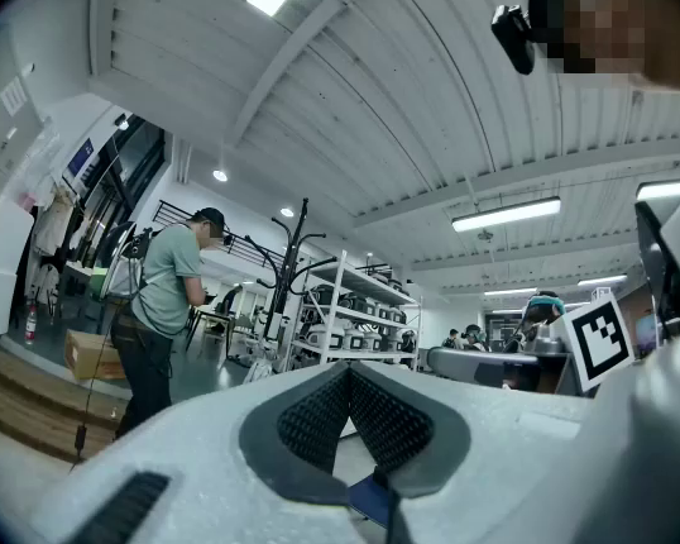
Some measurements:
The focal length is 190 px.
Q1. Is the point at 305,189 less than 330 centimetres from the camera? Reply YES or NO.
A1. YES

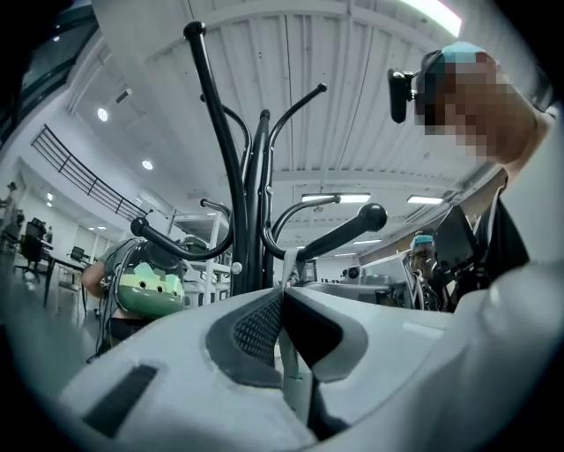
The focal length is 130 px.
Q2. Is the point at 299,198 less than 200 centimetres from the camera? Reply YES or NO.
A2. NO

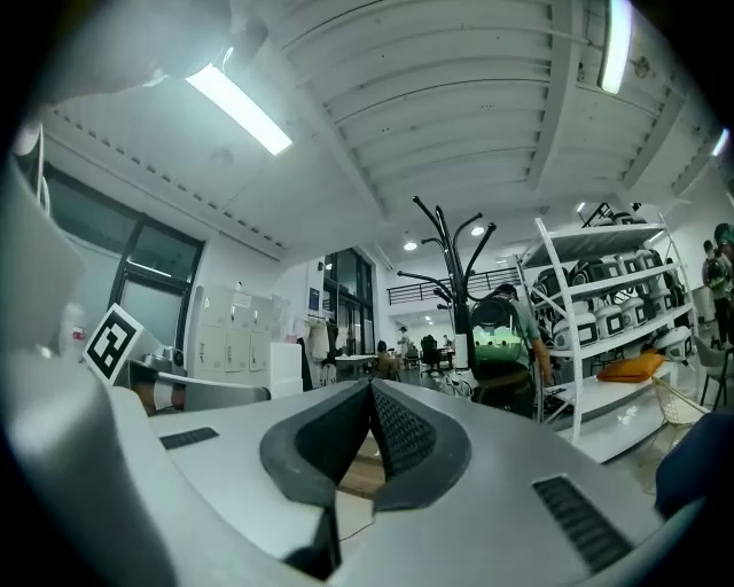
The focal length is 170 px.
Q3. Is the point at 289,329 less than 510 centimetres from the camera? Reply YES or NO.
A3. YES

